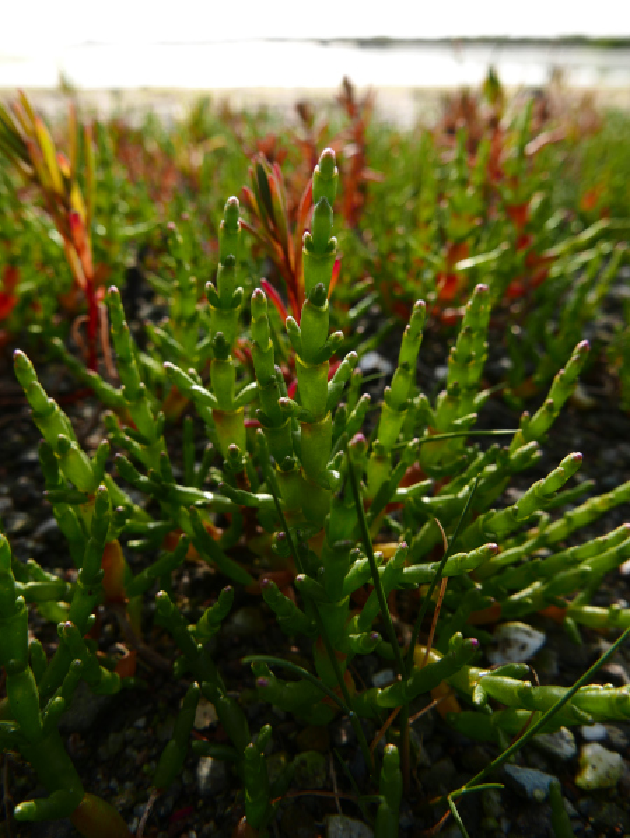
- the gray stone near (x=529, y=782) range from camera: 195 millimeters
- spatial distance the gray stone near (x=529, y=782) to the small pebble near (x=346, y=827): 51 millimeters
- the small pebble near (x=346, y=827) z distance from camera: 183 millimeters
